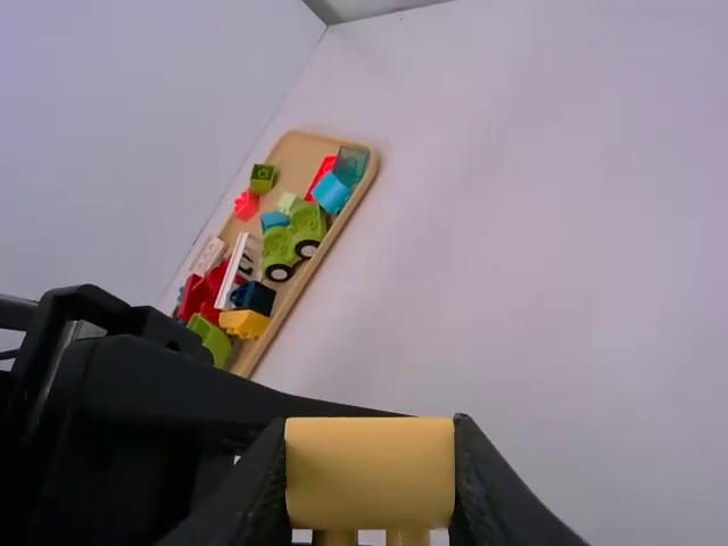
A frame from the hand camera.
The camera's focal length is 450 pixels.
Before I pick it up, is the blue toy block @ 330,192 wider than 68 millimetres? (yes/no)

No.

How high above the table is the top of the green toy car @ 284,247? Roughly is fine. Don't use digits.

Thirty-one millimetres.

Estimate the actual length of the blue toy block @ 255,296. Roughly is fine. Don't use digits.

Forty-three millimetres.

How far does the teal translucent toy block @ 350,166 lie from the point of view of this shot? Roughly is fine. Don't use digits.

Four hundred seventy-five millimetres.

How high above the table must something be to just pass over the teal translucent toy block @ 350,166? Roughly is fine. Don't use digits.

Twenty-four millimetres.

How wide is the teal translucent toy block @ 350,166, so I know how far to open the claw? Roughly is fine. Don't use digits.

Thirty-three millimetres.

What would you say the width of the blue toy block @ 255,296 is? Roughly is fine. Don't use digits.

Thirty millimetres.

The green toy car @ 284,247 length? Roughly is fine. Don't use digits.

Ninety millimetres.

